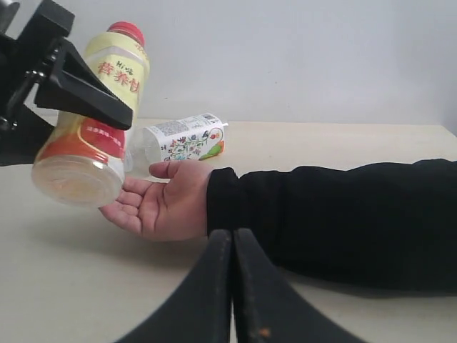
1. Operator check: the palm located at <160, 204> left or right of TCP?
Left, judging by the image.
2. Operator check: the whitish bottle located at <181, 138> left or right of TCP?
Left, judging by the image.
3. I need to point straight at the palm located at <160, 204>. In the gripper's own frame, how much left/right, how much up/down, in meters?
It's 0.065 m left and 0.091 m down.
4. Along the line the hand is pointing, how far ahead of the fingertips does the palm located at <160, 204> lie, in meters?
About 0.207 m.
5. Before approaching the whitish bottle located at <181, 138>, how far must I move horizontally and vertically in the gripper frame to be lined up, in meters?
Move 0.062 m left and 0.075 m down.
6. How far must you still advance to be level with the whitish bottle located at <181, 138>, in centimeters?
37.2 cm or so.
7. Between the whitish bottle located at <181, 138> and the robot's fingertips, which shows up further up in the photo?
In the photo, the whitish bottle located at <181, 138> appears further up.
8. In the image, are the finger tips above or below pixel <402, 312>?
The finger tips appear above pixel <402, 312> in the image.
